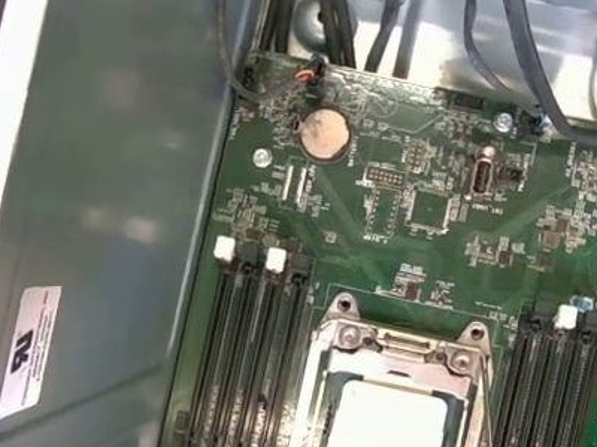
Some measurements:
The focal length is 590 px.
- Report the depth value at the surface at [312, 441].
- 9.3 inches
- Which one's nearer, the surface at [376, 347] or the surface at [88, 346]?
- the surface at [88, 346]
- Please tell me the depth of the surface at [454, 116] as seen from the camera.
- 9.6 inches
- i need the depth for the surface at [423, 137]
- 9.6 inches
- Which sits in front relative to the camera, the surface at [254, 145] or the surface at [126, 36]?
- the surface at [126, 36]
